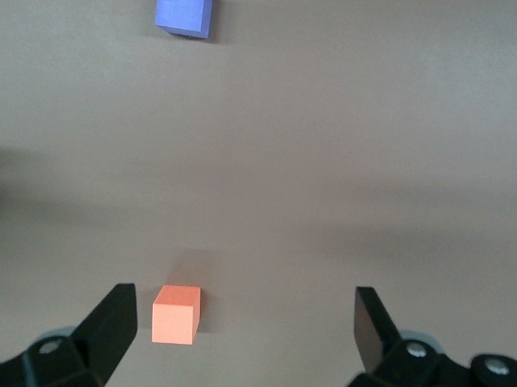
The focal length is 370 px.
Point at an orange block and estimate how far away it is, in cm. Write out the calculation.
Pixel: (176, 312)
Edges: (174, 343), (177, 287)
Span in pixels = sqrt((177 - 174)**2 + (343 - 287)**2) = 56 px
Physical span ~ 8.1 cm
Distance from the camera = focal length * physical span / span in pixels = 370 * 8.1 / 56 = 53.5 cm
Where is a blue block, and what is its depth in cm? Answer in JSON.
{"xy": [184, 2], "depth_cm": 47.2}
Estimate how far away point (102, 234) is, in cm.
58.4
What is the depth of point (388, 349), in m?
0.11
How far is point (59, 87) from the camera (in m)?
0.54
